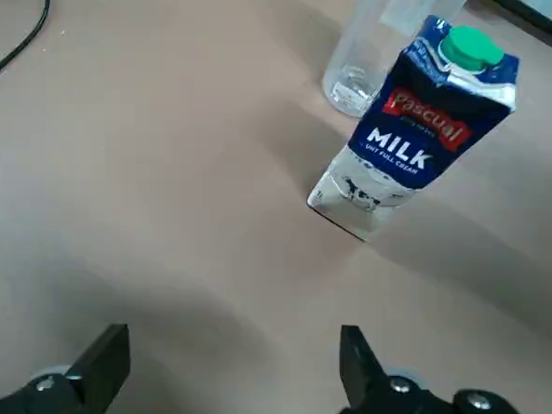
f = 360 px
Side offset from my fingertips to the green cap? Tell me briefly.
From here, 13.9 cm to the right.
What's the along-axis gap between the gripper tips and the green cap? Tell me briefly.
8.7 cm along the approach axis.
What is the up/down distance the TCP must travel in the tool frame to align with the green cap? Tell me briefly.
14.4 cm up relative to the gripper axis.
